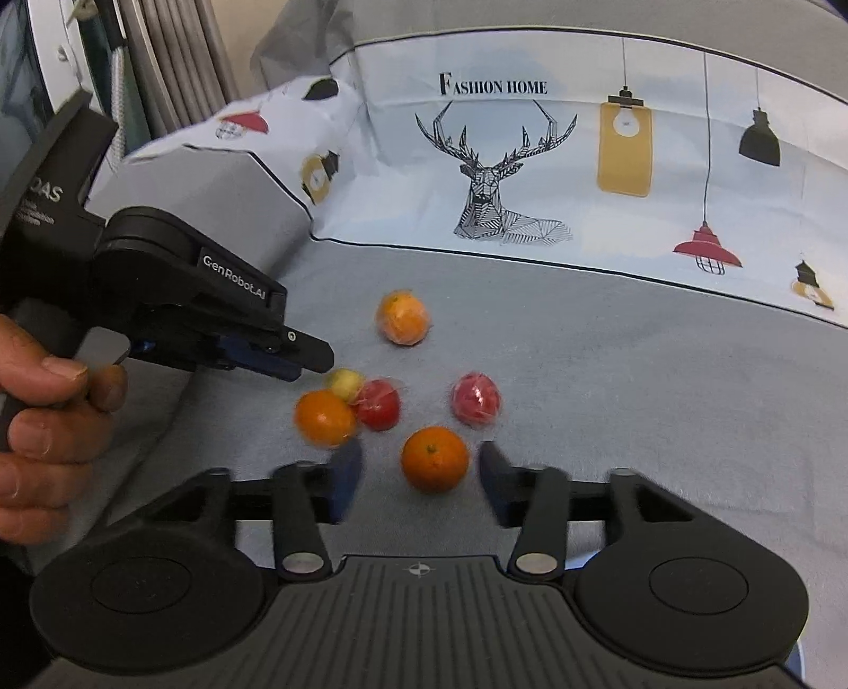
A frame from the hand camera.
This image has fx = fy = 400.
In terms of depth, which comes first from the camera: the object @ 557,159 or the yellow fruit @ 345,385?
the yellow fruit

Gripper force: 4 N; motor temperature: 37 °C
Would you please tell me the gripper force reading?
It is 4 N.

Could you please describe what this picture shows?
A gripper's dark jaws reach towards several small, round orange, red and yellow items on a grey surface, while a hand holds another black device at the left.

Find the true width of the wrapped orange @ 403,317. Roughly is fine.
0.04 m

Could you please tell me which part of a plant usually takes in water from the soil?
The roots usually take in water from the soil.

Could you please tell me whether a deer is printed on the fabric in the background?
Yes, there is a deer with antlers printed on it.

